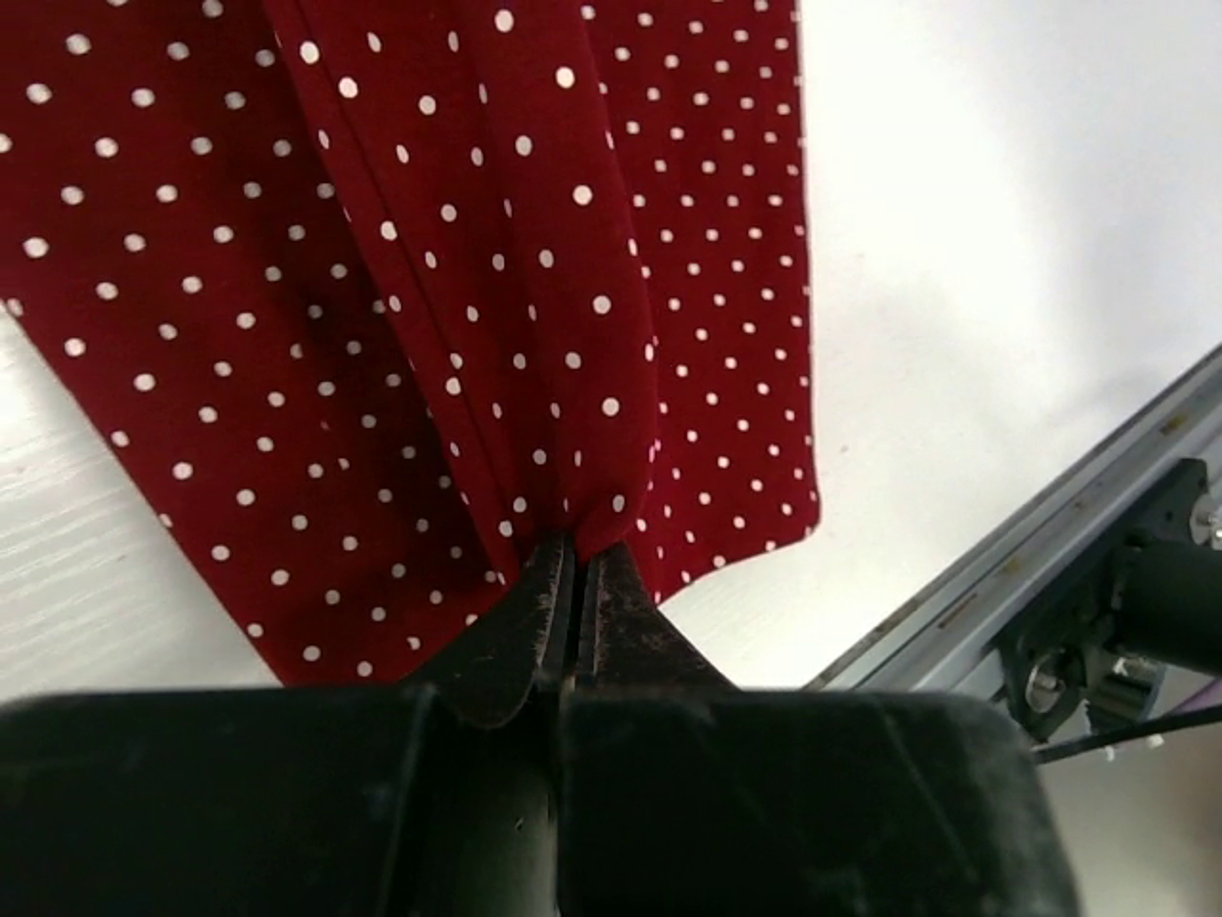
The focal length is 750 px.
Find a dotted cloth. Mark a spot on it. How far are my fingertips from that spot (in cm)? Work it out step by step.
Where the fingertips would meet: pixel (586, 550), depth ≈ 14.9 cm
Dotted cloth: pixel (409, 291), depth ≈ 15.1 cm
Ahead = object depth − fingertip depth = 15.1 − 14.9 = 0.2 cm
Right of the fingertips ≈ -3.6 cm
Down from the fingertips ≈ -5.2 cm
Distance = √(ahead² + right² + down²) = √(0.2² + (-3.6)² + (-5.2)²) = 6.3 cm
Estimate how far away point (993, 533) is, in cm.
33.7
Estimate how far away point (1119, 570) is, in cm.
38.6
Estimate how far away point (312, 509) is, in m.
0.165
